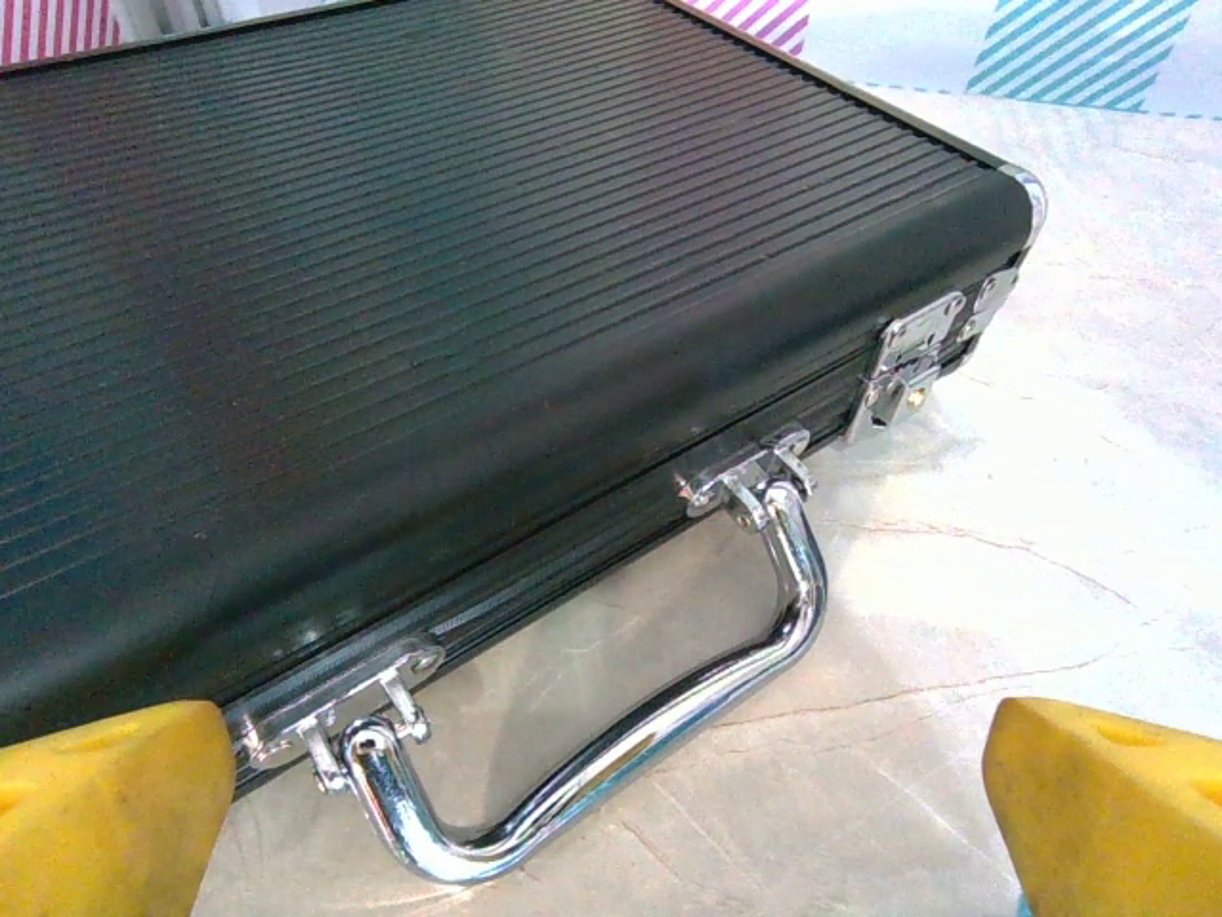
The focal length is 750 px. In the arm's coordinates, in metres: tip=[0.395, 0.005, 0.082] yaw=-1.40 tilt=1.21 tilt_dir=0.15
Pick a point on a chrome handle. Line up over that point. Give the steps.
Chrome handle: pixel (646, 734)
Spot straight below the gripper: (587, 882)
Gap right in the image ≈ 0.011 m
Gap up in the image ≈ 0.023 m
Image right, in the arm's axes = (cos(yaw), sin(yaw)) = (cos(-1.40), sin(-1.40)) = (0.170, -0.985)
Image up, in the arm's axes = (-sin(yaw), cos(yaw)) = (0.985, 0.170)
Move = gap right × image right + gap up × image up = 0.011 × (0.170, -0.985) + 0.023 × (0.985, 0.170) = (0.025, -0.007) m
Goal = tip + move = (0.395, 0.005) + (0.025, -0.007) = (0.420, -0.002) m
Length of the move = √(0.025² + (-0.007)²) = 0.026 m
Already lined up (within 0.02 m)? 0.026 ≥ 0.02, so no
